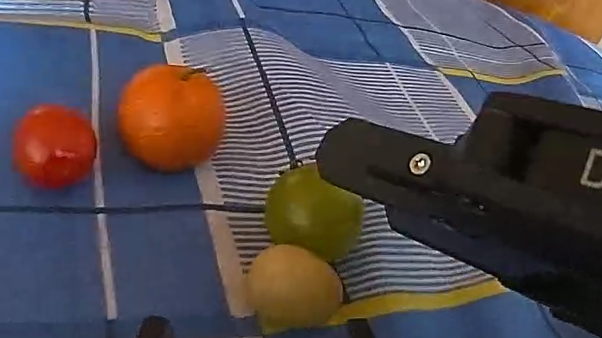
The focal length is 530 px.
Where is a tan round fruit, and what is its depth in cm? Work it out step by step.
Position in the image: (293, 290)
Endpoints: (249, 289), (340, 282)
Span in pixels = sqrt((340 - 249)^2 + (289 - 282)^2) = 91 px
Actual span ≈ 2.7 cm
Distance = focal length * actual span / span in pixels = 530 * 2.7 / 91 = 15.7 cm
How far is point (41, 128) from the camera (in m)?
0.159
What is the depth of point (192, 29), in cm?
25.3
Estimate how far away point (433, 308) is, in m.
0.179
